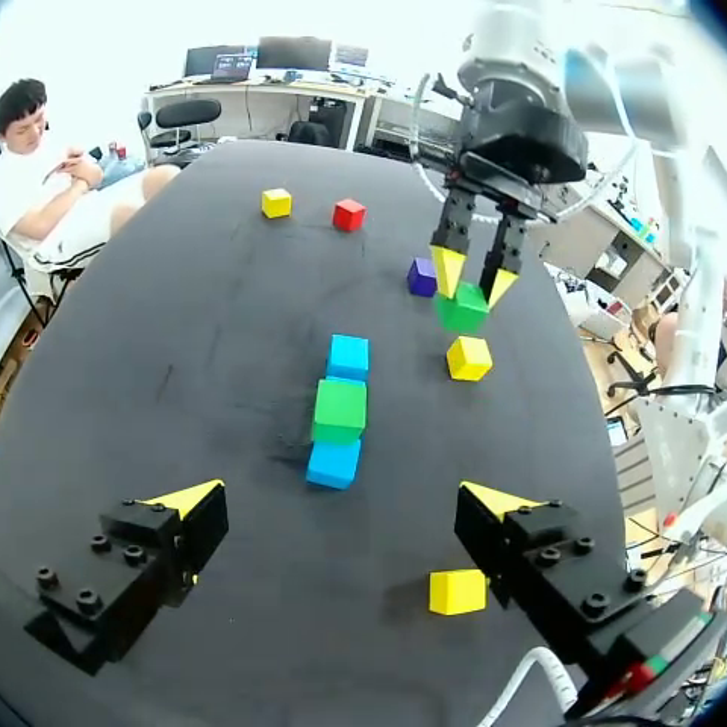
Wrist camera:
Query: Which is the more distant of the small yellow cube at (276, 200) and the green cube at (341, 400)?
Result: the small yellow cube
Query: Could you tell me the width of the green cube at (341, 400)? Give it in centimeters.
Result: 3.0 centimetres
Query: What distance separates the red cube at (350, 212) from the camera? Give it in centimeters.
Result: 37.5 centimetres
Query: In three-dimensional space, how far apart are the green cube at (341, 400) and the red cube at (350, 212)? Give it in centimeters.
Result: 28.6 centimetres
